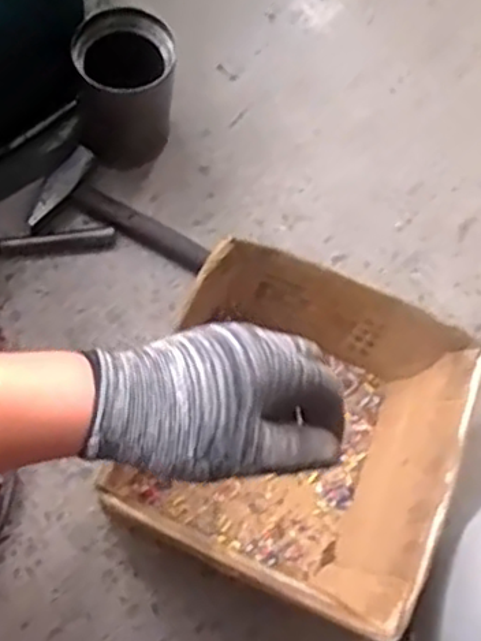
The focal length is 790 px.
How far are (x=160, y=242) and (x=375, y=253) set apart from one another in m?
0.264

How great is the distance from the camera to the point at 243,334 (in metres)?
0.447

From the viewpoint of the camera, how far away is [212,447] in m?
0.412

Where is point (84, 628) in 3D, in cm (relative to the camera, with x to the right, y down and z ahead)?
(-16.1, 30.6, 83.2)

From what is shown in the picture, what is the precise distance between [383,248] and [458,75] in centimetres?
29.4

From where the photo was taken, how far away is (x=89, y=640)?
829 millimetres

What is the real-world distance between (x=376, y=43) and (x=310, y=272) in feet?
1.497

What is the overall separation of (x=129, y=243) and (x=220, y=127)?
0.205m

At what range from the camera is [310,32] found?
1.097 metres

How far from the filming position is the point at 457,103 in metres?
1.093

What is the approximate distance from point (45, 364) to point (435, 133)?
0.797 meters

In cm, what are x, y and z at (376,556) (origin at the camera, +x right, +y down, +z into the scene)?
(12.3, 21.8, 81.1)

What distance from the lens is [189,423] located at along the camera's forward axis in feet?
1.340

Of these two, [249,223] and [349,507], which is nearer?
[349,507]

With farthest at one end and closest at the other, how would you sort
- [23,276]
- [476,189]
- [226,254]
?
[476,189] > [23,276] > [226,254]

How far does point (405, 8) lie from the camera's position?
1148mm

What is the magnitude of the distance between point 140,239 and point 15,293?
0.535ft

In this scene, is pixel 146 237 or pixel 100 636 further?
pixel 146 237

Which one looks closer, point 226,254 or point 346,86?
point 226,254

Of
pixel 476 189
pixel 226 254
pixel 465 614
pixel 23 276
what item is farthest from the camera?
pixel 476 189

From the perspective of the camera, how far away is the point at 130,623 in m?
0.839

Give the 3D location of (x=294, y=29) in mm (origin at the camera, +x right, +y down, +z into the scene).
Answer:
(76, -409, 1094)

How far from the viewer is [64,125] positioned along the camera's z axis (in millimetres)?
989
